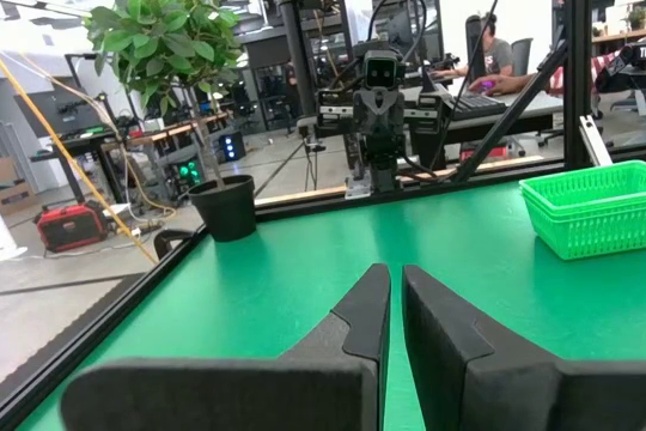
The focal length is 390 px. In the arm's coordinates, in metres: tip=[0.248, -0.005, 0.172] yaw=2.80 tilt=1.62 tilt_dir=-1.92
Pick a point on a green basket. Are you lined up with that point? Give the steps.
Green basket: pixel (611, 210)
Spot straight below the gripper: below the image
Error right in the image: about 0.250 m
Error up in the image: about 0.304 m
Image right, in the arm's axes = (cos(yaw), sin(yaw)) = (cos(2.80), sin(2.80)) = (-0.942, 0.335)
Image up, in the arm's axes = (-sin(yaw), cos(yaw)) = (-0.335, -0.942)
Move = error right * image right + error up * image up = 0.250 * (-0.942, 0.335) + 0.304 * (-0.335, -0.942) = (-0.337, -0.203) m
Target = tip + move = (0.248, -0.005) + (-0.337, -0.203) = (-0.089, -0.208) m
Length of the move = sqrt((-0.337)^2 + (-0.203)^2) = 0.393 m
Lined up (within 0.02 m)? 0.393 >= 0.02, so no
